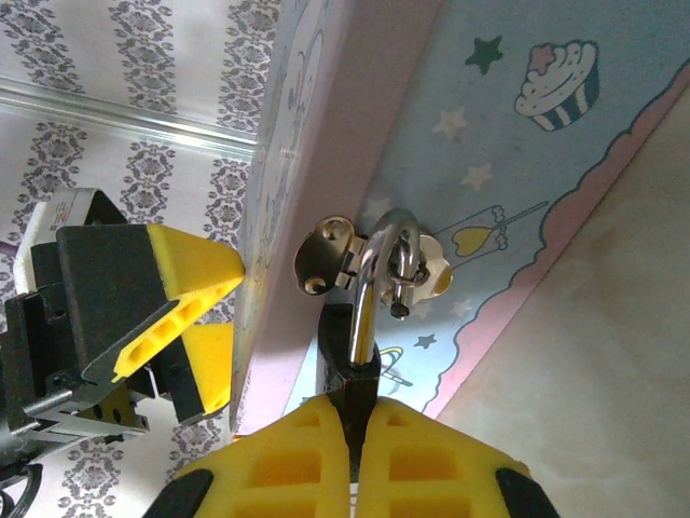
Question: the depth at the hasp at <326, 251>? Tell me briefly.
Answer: Maybe 0.093 meters.

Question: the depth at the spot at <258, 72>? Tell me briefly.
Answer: Maybe 0.581 meters.

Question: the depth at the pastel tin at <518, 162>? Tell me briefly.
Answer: Maybe 0.091 meters.

